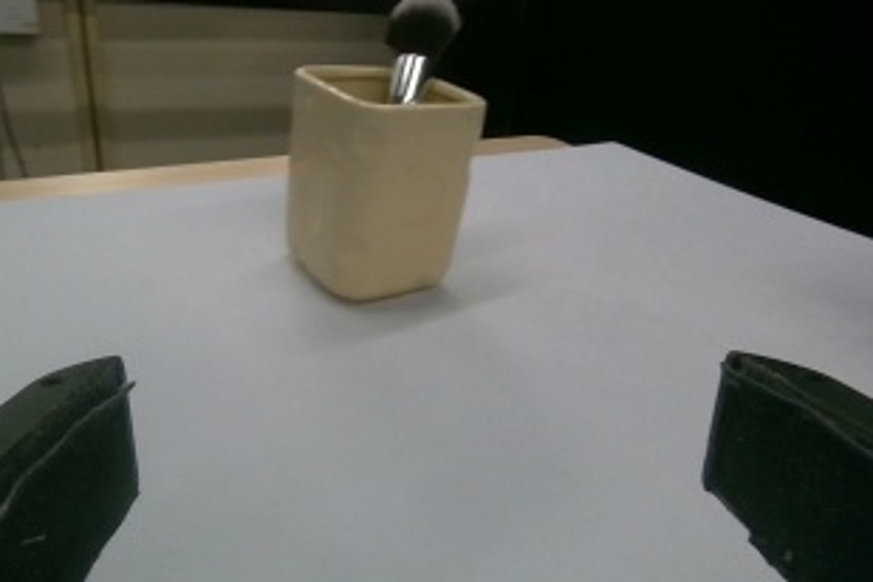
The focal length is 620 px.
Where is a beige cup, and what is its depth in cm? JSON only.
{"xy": [377, 153], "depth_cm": 28.8}
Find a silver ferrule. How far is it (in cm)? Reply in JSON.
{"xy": [411, 69], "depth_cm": 33.6}
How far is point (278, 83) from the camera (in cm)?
161.8
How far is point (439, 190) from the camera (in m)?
0.32
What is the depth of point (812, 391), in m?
0.08
